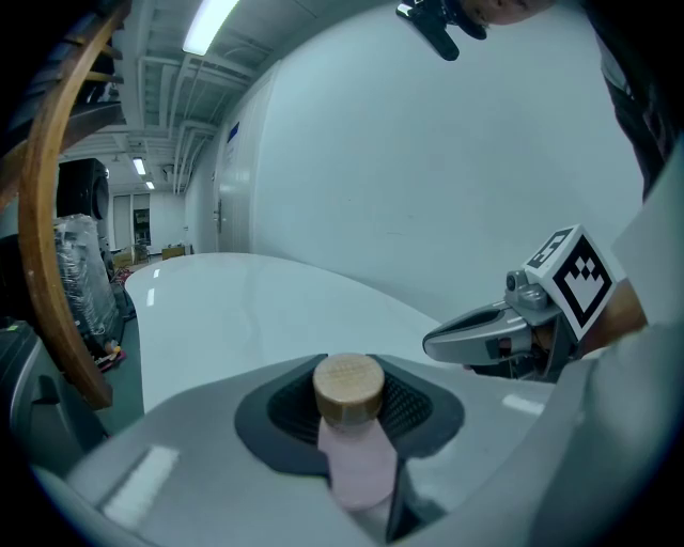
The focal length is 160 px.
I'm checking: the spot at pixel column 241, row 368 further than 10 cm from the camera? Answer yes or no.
Yes
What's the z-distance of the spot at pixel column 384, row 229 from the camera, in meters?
About 0.426 m from the camera.
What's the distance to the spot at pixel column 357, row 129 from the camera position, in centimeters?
Roughly 40.2 cm.
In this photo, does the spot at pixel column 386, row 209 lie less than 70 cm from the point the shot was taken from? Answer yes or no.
Yes
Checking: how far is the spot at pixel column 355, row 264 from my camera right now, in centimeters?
50.0 cm from the camera.
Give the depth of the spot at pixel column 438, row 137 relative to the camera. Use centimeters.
I'd say 29.1 cm.
